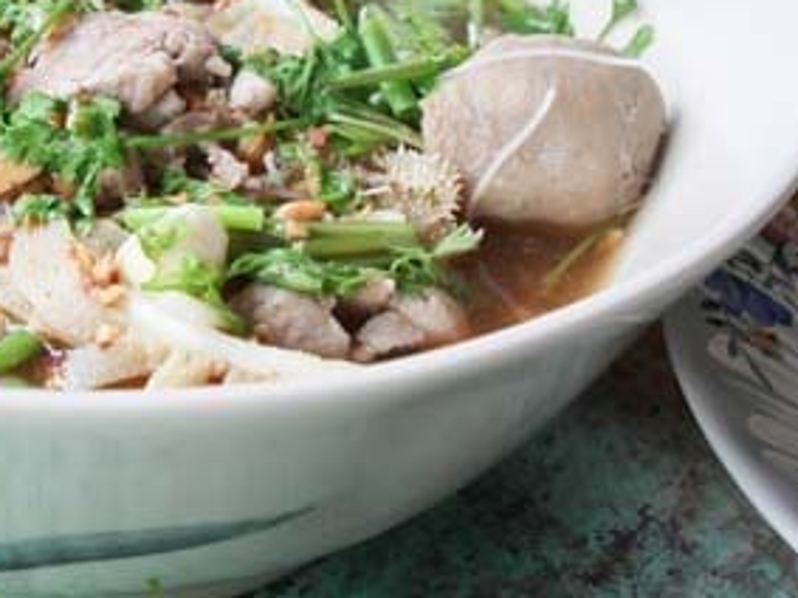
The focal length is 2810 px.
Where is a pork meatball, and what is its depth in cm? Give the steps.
Position in the image: (548, 131)
Opposite edges: (427, 122), (661, 136)
Apparent size = √((661 - 427)² + (136 - 122)²) = 234 px
True size ≈ 3.1 cm
Distance from the camera = focal length × true size / apparent size = 2810 × 3.1 / 234 = 37.2 cm
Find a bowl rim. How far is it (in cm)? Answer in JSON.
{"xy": [1, 399], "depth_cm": 28.9}
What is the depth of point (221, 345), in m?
0.333
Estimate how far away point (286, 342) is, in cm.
34.0
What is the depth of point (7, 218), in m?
0.357
